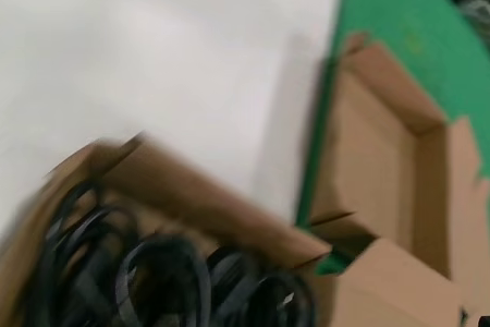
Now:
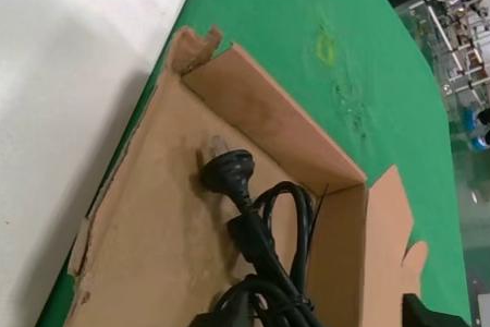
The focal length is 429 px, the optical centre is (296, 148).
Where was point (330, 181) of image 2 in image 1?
[425, 124]
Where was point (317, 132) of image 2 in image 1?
[418, 89]
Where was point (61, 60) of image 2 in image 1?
[293, 51]
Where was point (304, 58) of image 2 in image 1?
[400, 50]
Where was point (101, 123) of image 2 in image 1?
[312, 82]
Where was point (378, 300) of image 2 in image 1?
[458, 196]
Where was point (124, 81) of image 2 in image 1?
[317, 62]
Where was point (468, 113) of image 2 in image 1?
out of view
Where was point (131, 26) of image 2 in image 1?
[315, 33]
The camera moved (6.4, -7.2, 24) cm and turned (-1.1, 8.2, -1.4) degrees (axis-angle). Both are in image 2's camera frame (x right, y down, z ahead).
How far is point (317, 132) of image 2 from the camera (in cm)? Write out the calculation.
Same point in image 1: (418, 89)
Lens distortion: small
Corrected for the turn = (418, 89) rotated by (1.1, -8.2, 1.4) degrees = (356, 85)
Disparity in y = 85 - 132 = -47 px
Pixels from centre = 85 - 148 = -63 px
Depth = (focal length * move down - pixels from centre * move ahead) / disparity = (429 * (-7.2) - (-63) * 24) / (-47) = (-3088.8 - (-1512)) / (-47) = -1576.8 / (-47) = 33.5 cm
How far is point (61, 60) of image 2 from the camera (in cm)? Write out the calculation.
Same point in image 1: (293, 51)
Lens distortion: small
Corrected for the turn = (293, 51) rotated by (1.1, -8.2, 1.4) degrees = (233, 40)
Disparity in x = 233 - 61 = 172 px
Pixels from centre = 233 - 296 = -63 px
Depth = (focal length * move right - pixels from centre * move ahead) / disparity = (429 * 6.4 - (-63) * 24) / 172 = (2745.6 - (-1512)) / 172 = 4257.6 / 172 = 24.8 cm
